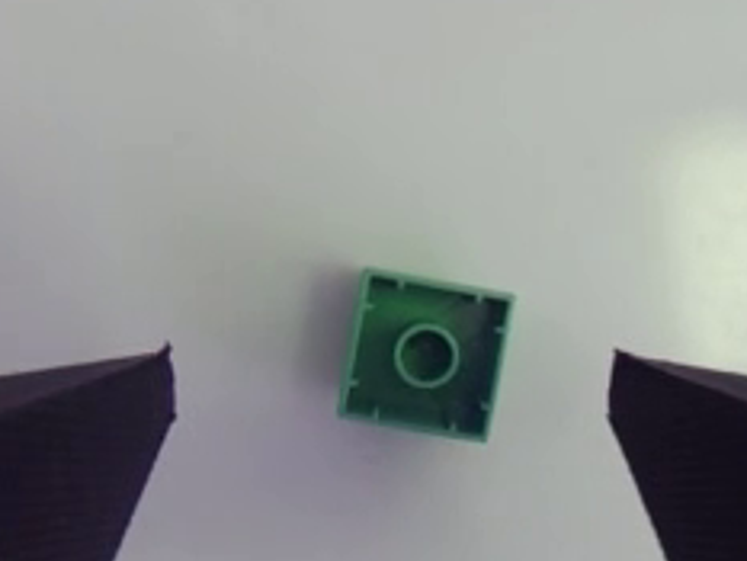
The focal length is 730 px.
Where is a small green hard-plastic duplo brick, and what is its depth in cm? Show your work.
Location: (434, 322)
Edge pixels: (352, 342), (497, 368)
Apparent size = sqrt((497 - 352)^2 + (368 - 342)^2) = 147 px
Real size ≈ 3.1 cm
Depth = focal length * real size / apparent size = 730 * 3.1 / 147 = 15.4 cm
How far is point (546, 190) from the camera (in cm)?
17.2
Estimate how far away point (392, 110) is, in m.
0.174
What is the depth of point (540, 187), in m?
0.172
